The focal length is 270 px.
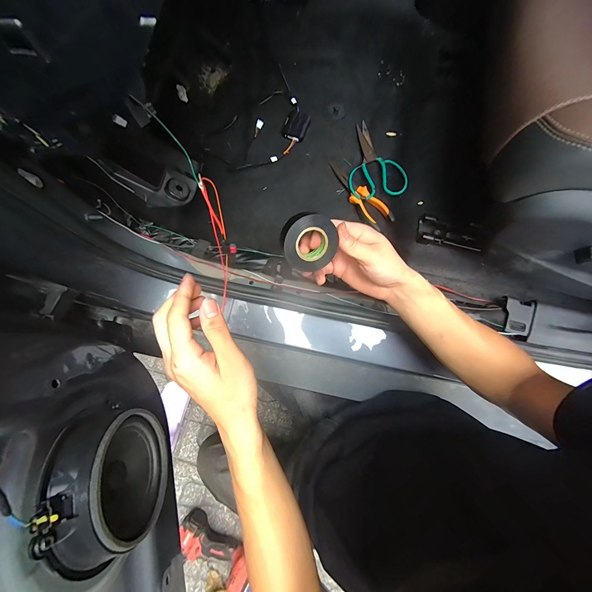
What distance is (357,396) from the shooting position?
55.5 centimetres

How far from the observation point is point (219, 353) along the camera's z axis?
0.793 ft

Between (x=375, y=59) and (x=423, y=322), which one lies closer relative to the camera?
(x=423, y=322)

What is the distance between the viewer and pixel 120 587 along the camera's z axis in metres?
0.28

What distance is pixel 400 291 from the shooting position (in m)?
0.35

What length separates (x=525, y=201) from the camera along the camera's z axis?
0.32 metres

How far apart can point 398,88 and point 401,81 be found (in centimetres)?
1.5

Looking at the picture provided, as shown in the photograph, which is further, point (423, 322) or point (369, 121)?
point (369, 121)

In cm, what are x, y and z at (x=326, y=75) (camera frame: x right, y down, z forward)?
(7.3, -52.9, 66.0)

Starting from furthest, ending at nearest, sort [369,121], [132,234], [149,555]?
[369,121], [132,234], [149,555]

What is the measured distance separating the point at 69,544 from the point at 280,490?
182 millimetres

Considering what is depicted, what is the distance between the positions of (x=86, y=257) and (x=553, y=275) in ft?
2.18

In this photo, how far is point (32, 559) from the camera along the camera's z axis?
0.671 feet

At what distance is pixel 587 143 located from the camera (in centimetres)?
25.6

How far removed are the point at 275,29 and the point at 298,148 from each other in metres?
0.25

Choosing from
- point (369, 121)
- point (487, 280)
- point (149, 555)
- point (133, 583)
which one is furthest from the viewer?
point (369, 121)

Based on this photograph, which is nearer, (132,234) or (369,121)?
(132,234)

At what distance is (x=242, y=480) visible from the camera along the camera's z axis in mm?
262

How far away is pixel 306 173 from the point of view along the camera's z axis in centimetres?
60.2

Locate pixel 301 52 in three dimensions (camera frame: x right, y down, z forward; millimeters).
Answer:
(13, -560, 633)

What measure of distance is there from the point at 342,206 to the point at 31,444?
1.889 ft

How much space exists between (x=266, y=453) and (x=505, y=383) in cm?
30.9

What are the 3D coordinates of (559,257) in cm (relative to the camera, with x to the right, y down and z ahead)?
(34.7, -5.1, 36.3)
